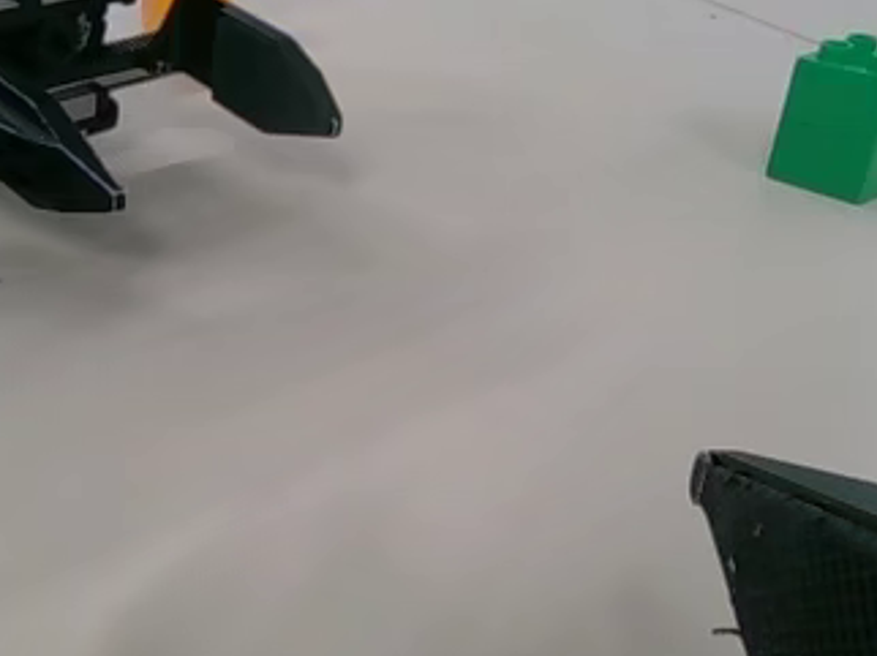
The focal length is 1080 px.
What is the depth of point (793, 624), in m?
0.086
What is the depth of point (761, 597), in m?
0.092
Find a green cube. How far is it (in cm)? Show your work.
Pixel: (859, 104)
Edge pixels: (831, 193), (876, 48)
Apparent size = √((876 − 831)² + (193 − 48)²) = 152 px
Real size ≈ 4.3 cm
Depth = focal length × real size / apparent size = 1080 × 4.3 / 152 = 30.6 cm
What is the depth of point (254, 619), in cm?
16.9
